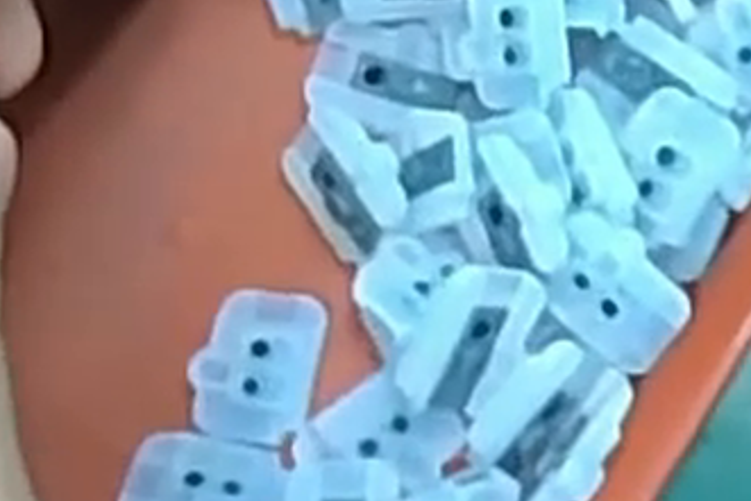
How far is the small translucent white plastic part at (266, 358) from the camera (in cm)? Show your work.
Endpoints: (257, 289), (257, 446)
Physical size ≈ 2.2 cm
Size in the image = 446 − 289 = 157 px
Focal length ≈ 1810 px
Distance from the camera = focal length × physical size / size in the image = 1810 × 2.2 / 157 = 25.4 cm
